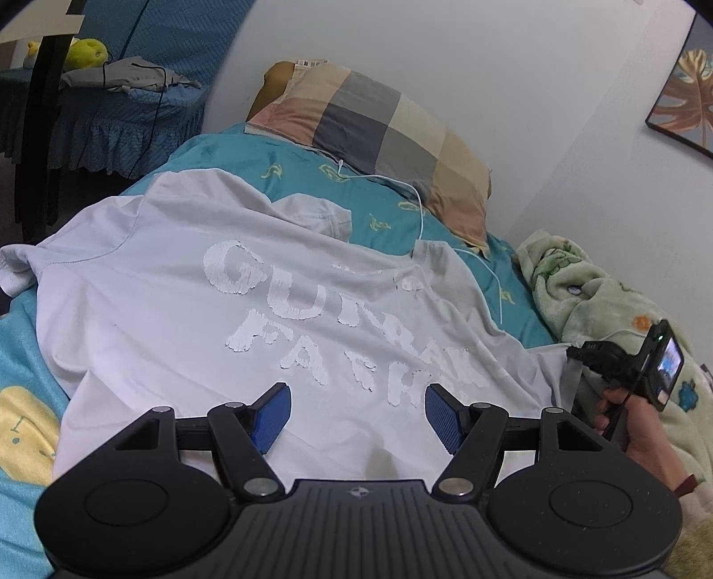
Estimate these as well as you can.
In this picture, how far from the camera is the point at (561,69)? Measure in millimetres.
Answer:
The depth is 862 mm.
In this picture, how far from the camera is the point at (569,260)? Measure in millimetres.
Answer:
The depth is 728 mm.
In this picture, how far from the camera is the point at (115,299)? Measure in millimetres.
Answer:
The depth is 183 mm.
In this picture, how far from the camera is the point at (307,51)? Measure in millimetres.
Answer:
The depth is 820 mm.
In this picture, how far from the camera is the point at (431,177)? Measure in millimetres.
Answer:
The depth is 838 mm.
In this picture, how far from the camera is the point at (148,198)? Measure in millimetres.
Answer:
The depth is 255 mm.
